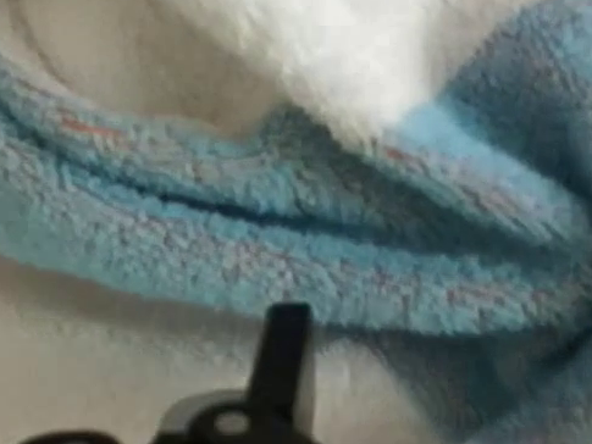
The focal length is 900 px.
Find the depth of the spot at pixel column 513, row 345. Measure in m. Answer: Its depth is about 0.165m.
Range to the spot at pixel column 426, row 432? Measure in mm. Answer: About 167mm from the camera.
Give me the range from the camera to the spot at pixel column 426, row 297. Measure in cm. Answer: The camera is 15.9cm from the spot at pixel column 426, row 297.
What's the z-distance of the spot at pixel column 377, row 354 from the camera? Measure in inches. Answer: I'd estimate 6.6in.
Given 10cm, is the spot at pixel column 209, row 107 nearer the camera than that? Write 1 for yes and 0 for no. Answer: 0
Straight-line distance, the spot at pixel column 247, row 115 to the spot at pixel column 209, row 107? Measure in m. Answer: Around 0.007m.
